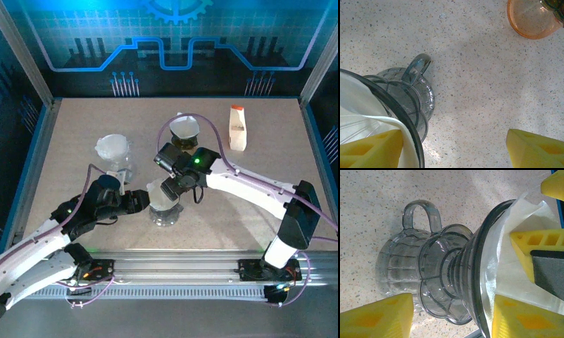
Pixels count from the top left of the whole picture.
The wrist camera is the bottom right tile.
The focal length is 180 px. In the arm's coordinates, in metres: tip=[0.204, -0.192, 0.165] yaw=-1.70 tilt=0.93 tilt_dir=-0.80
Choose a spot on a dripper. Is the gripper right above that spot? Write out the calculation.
Dripper: pixel (456, 266)
Spot straight below the gripper: (368, 286)
Offset right in the image ~ 0.024 m
Offset up in the image ~ 0.021 m
Image right, in the arm's axes = (cos(yaw), sin(yaw)) = (cos(-1.70), sin(-1.70)) = (-0.129, -0.992)
Image up, in the arm's axes = (-sin(yaw), cos(yaw)) = (0.992, -0.129)
Move = offset right * image right + offset up * image up = 0.024 * (-0.129, -0.992) + 0.021 * (0.992, -0.129) = (0.018, -0.027) m
New position = tip + move = (0.204, -0.192) + (0.018, -0.027) = (0.222, -0.219) m
Distance to move = sqrt(0.018**2 + (-0.027)**2) = 0.032 m
Lined up (within 0.02 m)? 0.032 >= 0.02, so no
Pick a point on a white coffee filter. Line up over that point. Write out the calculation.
White coffee filter: pixel (508, 275)
Spot straight below the gripper: (368, 286)
Offset right in the image ~ 0.083 m
Offset up in the image ~ 0.015 m
Image right, in the arm's axes = (cos(yaw), sin(yaw)) = (cos(-1.70), sin(-1.70)) = (-0.129, -0.992)
Image up, in the arm's axes = (-sin(yaw), cos(yaw)) = (0.992, -0.129)
Move = offset right * image right + offset up * image up = 0.083 * (-0.129, -0.992) + 0.015 * (0.992, -0.129) = (0.004, -0.084) m
New position = tip + move = (0.204, -0.192) + (0.004, -0.084) = (0.208, -0.276) m
Distance to move = sqrt(0.004**2 + (-0.084)**2) = 0.084 m
Already lined up (within 0.02 m)? 0.084 >= 0.02, so no
